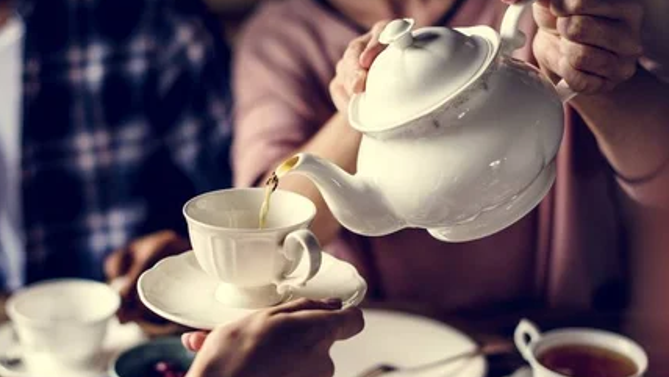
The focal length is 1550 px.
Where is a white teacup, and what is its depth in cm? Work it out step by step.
Location: (254, 246)
Edge pixels: (185, 216), (318, 271)
Apparent size = √((318 - 185)² + (271 - 216)²) = 144 px
Physical size ≈ 9.4 cm
Depth = focal length × physical size / apparent size = 1550 × 9.4 / 144 = 101.2 cm
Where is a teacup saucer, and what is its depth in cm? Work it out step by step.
Location: (208, 313)
Edge pixels: (139, 294), (366, 283)
Apparent size = √((366 - 139)² + (294 - 283)²) = 227 px
Physical size ≈ 15.2 cm
Depth = focal length × physical size / apparent size = 1550 × 15.2 / 227 = 103.8 cm
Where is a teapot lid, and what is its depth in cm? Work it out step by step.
Location: (419, 72)
Edge pixels: (349, 116), (491, 28)
Apparent size = √((491 - 349)² + (116 - 28)²) = 167 px
Physical size ≈ 10.2 cm
Depth = focal length × physical size / apparent size = 1550 × 10.2 / 167 = 94.7 cm
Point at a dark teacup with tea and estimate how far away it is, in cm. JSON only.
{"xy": [582, 371], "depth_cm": 122.1}
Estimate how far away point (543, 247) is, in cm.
161.2
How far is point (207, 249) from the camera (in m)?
1.006
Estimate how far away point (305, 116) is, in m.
1.627
